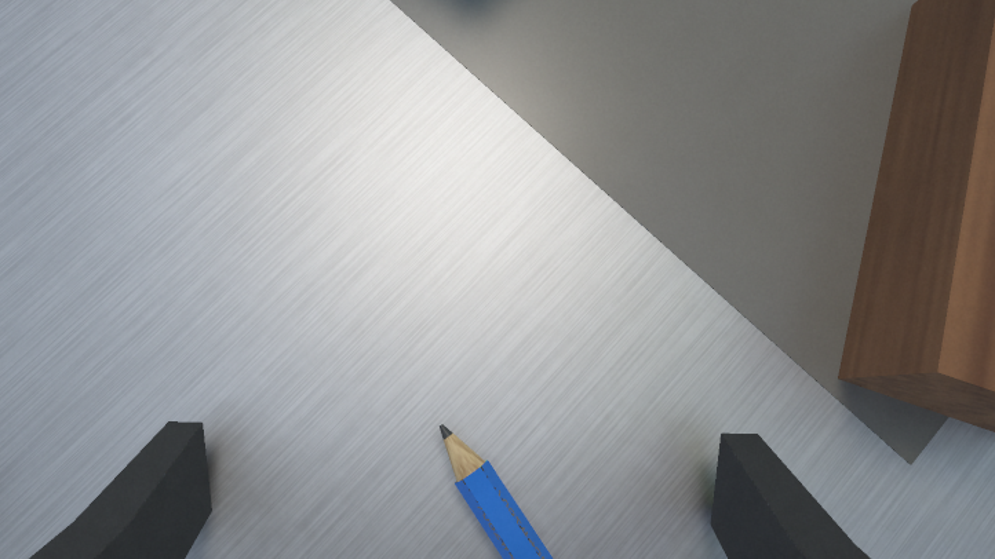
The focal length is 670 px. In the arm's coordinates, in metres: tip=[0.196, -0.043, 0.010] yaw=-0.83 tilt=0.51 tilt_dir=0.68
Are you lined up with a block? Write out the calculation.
Block: at (951, 205)
Going straight down, the gripper lands at: (456, 473)
Error right in the picture ≈ 0.091 m
Error up in the picture ≈ 0.051 m
Picture right, in the arm's axes = (cos(yaw), sin(yaw)) = (cos(-0.83), sin(-0.83)) = (0.675, -0.738)
Picture up, in the arm's axes = (-sin(yaw), cos(yaw)) = (0.738, 0.675)
Move = error right × picture right + error up × picture up = 0.091 × (0.675, -0.738) + 0.051 × (0.738, 0.675) = (0.099, -0.033) m
Target = tip + move = (0.196, -0.043) + (0.099, -0.033) = (0.295, -0.076) m
Distance to move = √(0.099² + (-0.033)²) = 0.104 m
Lined up (within 0.02 m)? 0.104 ≥ 0.02, so no
